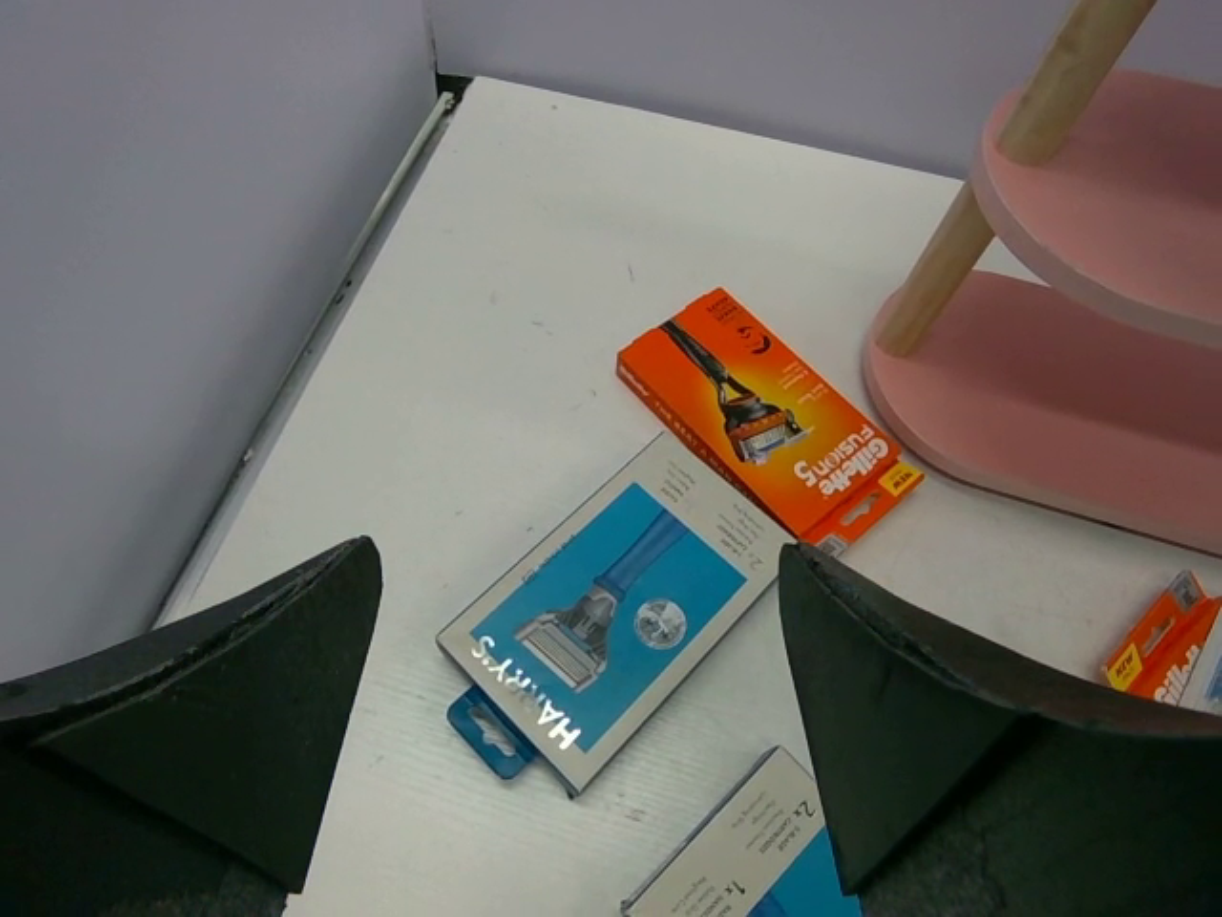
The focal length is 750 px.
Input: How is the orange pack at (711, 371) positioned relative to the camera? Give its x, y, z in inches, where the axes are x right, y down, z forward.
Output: (2.8, -2.5, 20.0)
